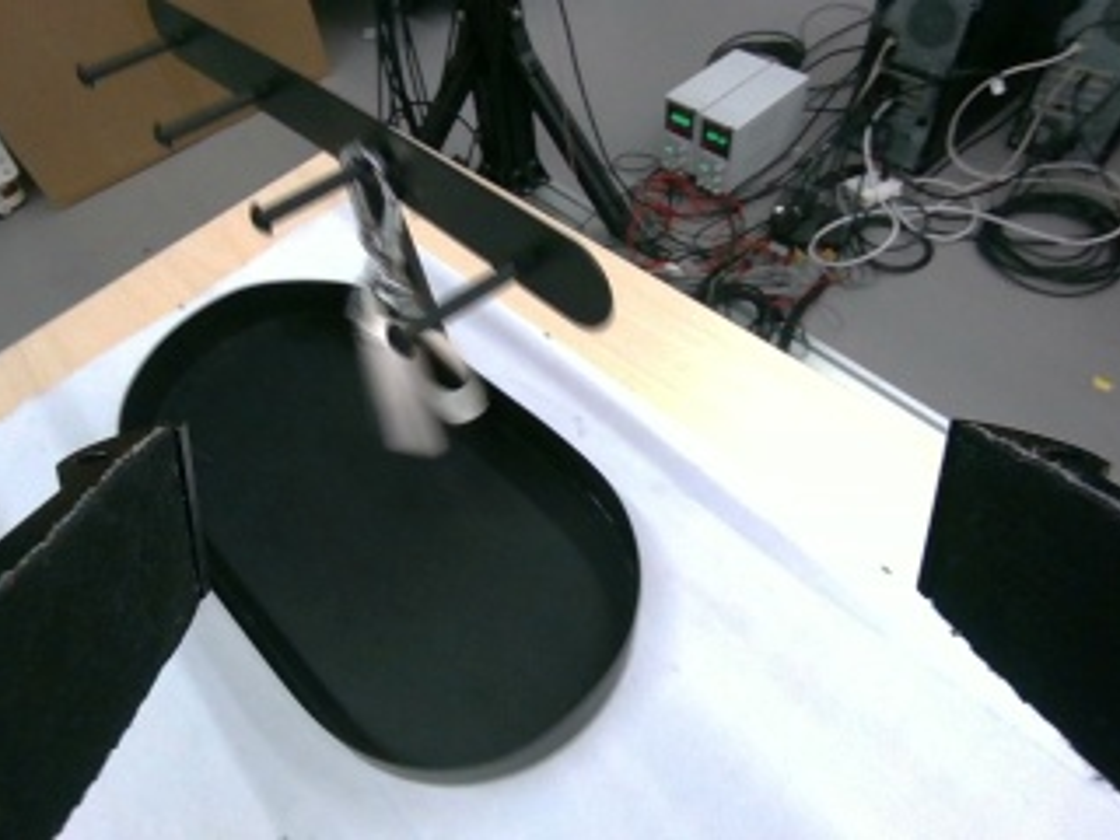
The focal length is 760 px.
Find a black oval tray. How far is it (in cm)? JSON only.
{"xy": [425, 579], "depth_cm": 33.6}
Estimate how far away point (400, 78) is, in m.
1.12
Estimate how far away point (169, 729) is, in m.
0.32
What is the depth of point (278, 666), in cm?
31.5
